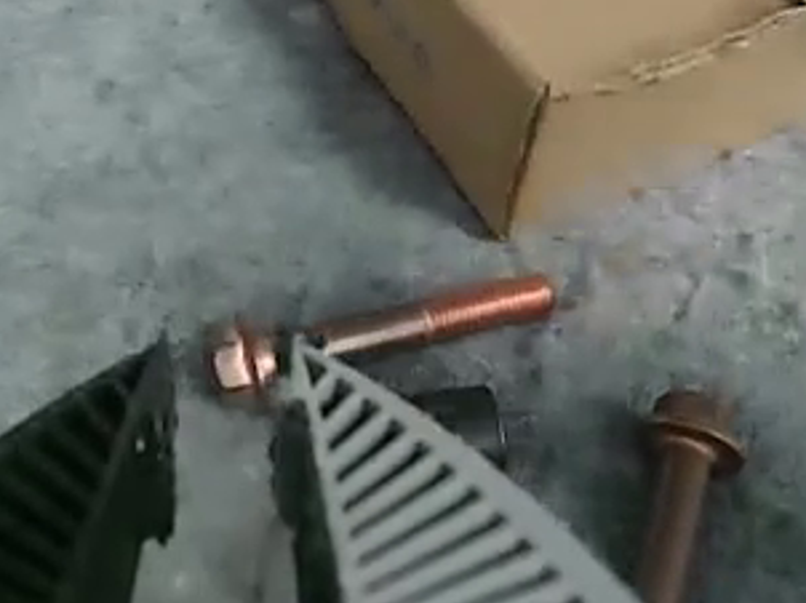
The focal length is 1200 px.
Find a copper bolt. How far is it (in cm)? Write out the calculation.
Pixel: (689, 425)
Edge pixels: (684, 587), (700, 392)
Size in pixels = sqrt((700 - 684)^2 + (587 - 392)^2) = 196 px
Real size: about 3.6 cm
Depth = focal length * real size / size in pixels = 1200 * 3.6 / 196 = 22.0 cm
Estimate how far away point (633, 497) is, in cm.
22.9
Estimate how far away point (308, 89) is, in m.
0.29
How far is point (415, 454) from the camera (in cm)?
11.0
